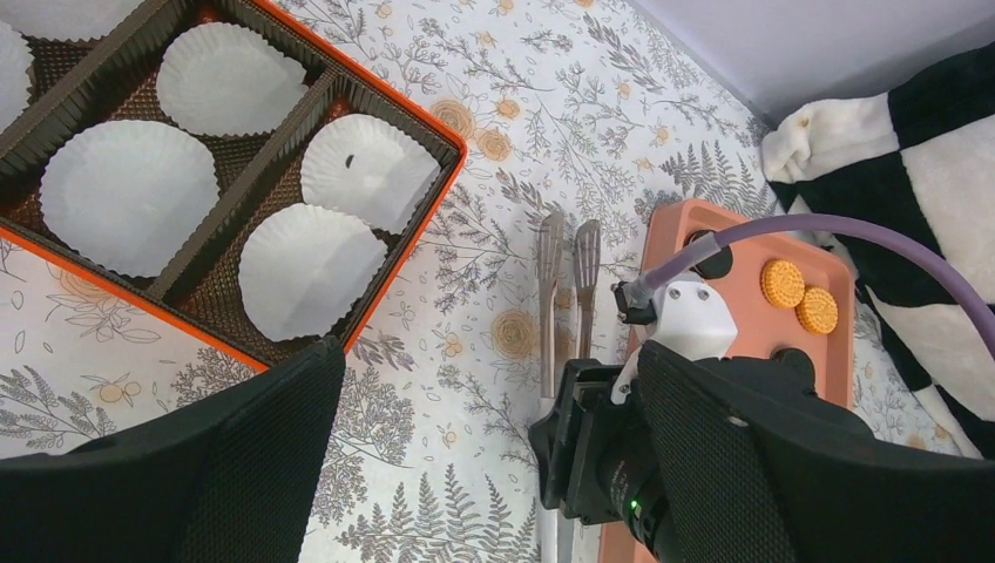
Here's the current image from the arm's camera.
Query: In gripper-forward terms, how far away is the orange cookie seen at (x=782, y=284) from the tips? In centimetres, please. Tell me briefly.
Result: 23.0 cm or so.
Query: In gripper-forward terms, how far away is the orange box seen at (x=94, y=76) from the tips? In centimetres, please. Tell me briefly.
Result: The orange box seen at (x=94, y=76): 20.3 cm.
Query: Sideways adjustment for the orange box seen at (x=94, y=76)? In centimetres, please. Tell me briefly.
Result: Maybe 23.8 cm left.
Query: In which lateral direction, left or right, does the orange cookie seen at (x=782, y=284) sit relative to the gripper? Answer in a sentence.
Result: The answer is right.
